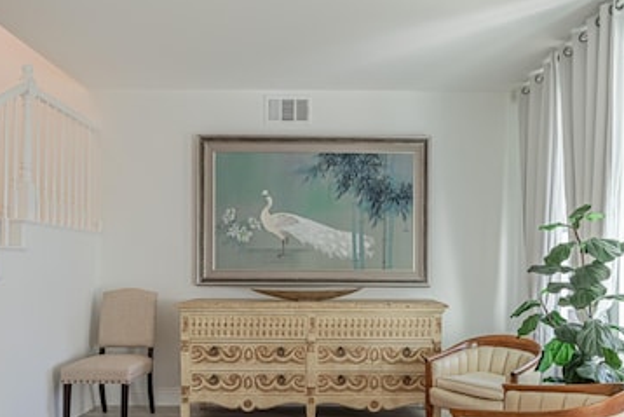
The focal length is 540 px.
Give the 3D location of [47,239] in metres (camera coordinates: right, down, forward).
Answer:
(-1.93, 0.25, 4.07)

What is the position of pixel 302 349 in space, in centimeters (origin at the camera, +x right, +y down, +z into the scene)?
(-7, 111, 412)

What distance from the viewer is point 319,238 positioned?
15.6 feet

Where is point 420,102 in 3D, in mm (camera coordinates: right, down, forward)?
(992, -935, 4947)

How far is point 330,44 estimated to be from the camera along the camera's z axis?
3.96 metres

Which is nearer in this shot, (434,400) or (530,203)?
(434,400)

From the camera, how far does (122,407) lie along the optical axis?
3.86 m

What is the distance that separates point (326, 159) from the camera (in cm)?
485

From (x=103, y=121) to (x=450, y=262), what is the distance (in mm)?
3365

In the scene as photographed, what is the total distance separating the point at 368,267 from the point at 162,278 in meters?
1.84

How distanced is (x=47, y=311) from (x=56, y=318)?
14 centimetres

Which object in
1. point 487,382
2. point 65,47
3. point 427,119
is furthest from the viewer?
point 427,119

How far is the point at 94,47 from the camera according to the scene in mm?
4140

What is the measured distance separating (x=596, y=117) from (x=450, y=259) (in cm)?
190

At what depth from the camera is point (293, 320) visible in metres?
4.15

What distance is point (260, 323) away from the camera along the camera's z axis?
4.15 meters

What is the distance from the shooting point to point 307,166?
4855mm

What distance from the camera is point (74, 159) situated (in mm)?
4651

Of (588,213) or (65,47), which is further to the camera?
(65,47)

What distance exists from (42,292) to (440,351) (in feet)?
9.83

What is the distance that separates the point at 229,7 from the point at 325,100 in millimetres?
1617

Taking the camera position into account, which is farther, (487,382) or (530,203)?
(530,203)

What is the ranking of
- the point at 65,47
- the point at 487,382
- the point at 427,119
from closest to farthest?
the point at 487,382
the point at 65,47
the point at 427,119
